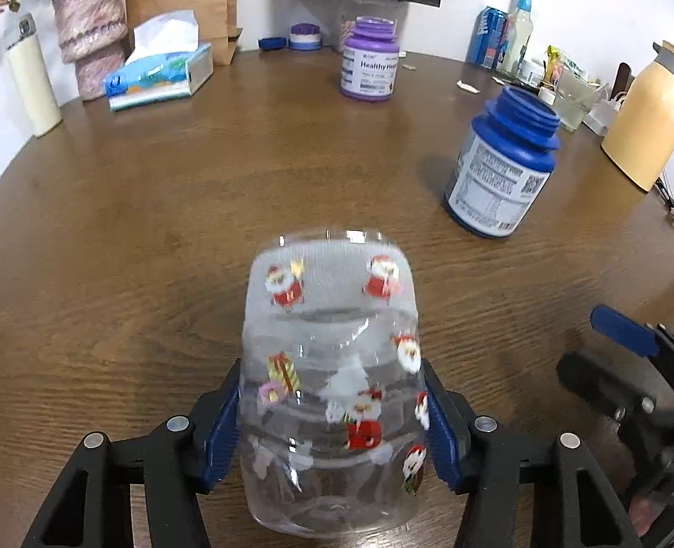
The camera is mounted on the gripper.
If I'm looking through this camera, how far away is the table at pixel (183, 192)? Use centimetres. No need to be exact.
21
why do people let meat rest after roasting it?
resting helps the meat hold on to its juices when you cut it.
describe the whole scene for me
a black and blue gripper is around a clear plastic container over a brown wooden table. most of the middle of the table is clear, with various household items gathered toward the back and sides.
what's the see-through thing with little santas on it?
a clear plastic container
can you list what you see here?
there's a clear container with christmas stickers, some plastic jars, a pack of tissues, a drink can, a tan jug and a few other bottles on a wooden table.
